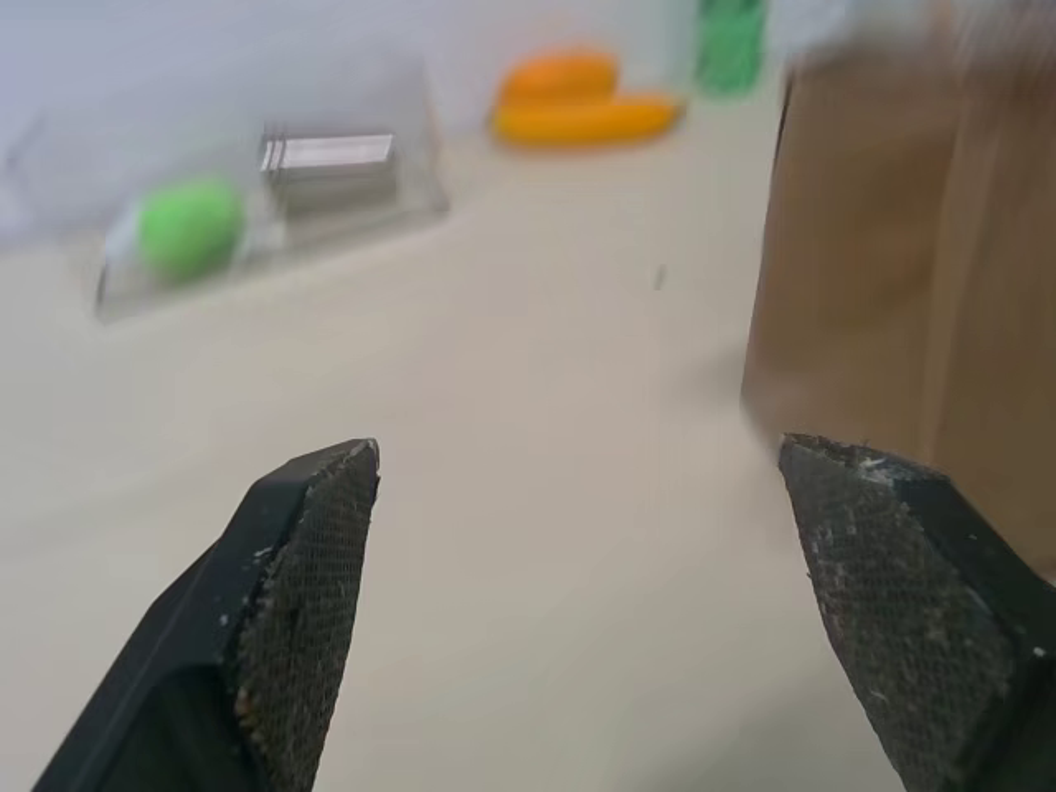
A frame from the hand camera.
> Before I do anything, I need to know how wide the green ball is. Give it in cm. No need to be exact.
7 cm
